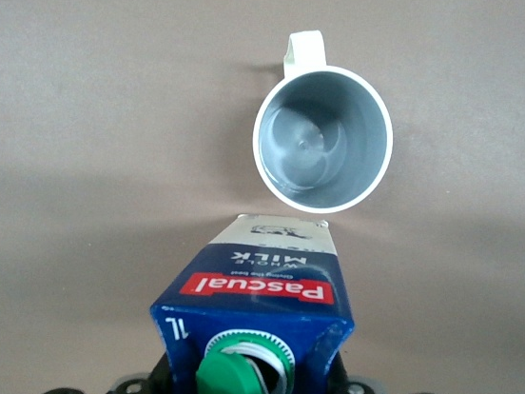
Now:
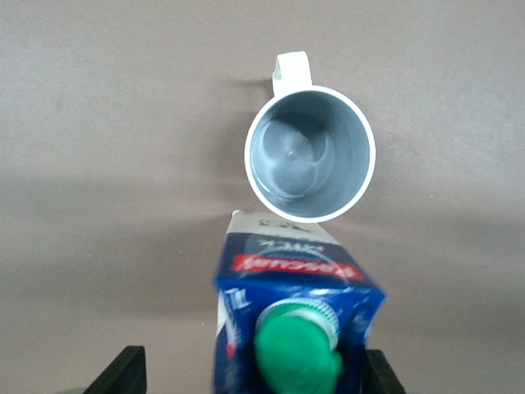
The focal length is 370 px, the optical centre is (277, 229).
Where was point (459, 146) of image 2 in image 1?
[479, 138]
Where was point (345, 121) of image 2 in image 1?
[360, 107]
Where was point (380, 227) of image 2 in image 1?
[393, 223]
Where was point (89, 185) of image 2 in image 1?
[91, 171]
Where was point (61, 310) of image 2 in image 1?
[60, 300]
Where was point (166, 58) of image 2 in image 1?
[173, 40]
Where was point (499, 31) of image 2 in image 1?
out of view
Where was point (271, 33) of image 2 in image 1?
[283, 15]
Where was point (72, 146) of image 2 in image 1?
[74, 130]
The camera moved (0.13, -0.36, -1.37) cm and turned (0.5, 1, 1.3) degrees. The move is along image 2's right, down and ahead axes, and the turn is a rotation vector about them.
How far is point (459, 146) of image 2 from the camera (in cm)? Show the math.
Match in image 1: (479, 138)
Lens distortion: small
With the camera's turn undone = (479, 138) rotated by (-0.5, -1, -1.3) degrees = (468, 138)
Parallax in x = 468 - 459 = 9 px, too small to triangulate
Depth by eye: about 32.6 cm
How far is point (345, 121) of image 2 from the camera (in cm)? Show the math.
Match in image 1: (360, 107)
Lens distortion: small
With the camera's turn undone = (360, 107) rotated by (-0.5, -1, -1.3) degrees = (350, 109)
Parallax in y = 109 - 121 = -12 px
Pixels from centre = 109 - 229 = -120 px
Depth = (focal length * move down - pixels from centre * move ahead) / parallax = (370 * (-0.36) - (-120) * (-1.37)) / (-12) = (-133.2 - 164.4) / (-12) = -297.6 / (-12) = 24.8 cm
